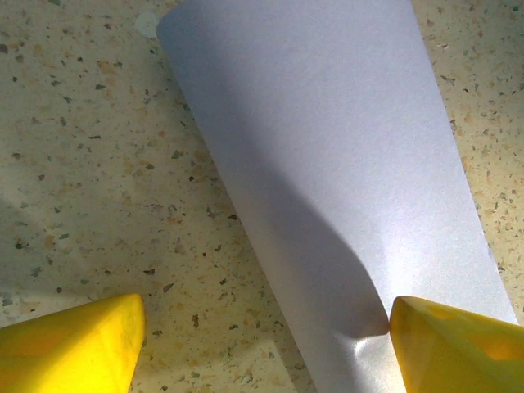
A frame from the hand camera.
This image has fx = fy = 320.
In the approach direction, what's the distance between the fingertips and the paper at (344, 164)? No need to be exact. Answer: 1 inch forward.
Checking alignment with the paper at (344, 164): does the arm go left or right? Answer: Right!
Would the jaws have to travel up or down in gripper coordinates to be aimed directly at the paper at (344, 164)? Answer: Move the gripper up.
